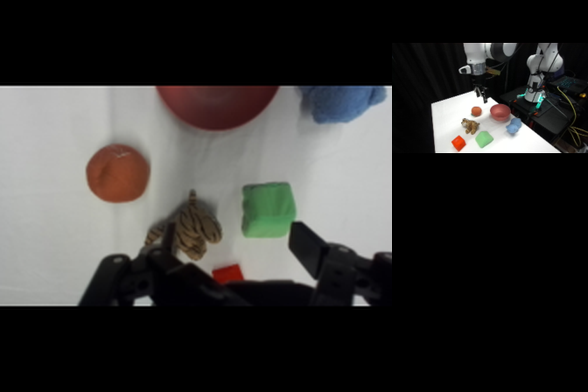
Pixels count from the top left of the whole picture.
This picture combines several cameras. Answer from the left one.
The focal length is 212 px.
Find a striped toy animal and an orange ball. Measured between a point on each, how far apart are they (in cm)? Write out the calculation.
Striped toy animal: pixel (186, 231), depth ≈ 34.8 cm
Orange ball: pixel (118, 172), depth ≈ 30.7 cm
Gap across the image ≈ 13.4 cm
Depth gap = 34.8 - 30.7 = 4.1 cm
Total distance = √(gap across the image² + depth gap²) = √(13.4² + 4.1²) = 14.0 cm
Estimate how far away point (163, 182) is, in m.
0.381
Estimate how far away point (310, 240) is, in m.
0.123
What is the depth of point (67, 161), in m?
0.368
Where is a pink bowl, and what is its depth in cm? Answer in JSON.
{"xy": [217, 105], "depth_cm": 33.7}
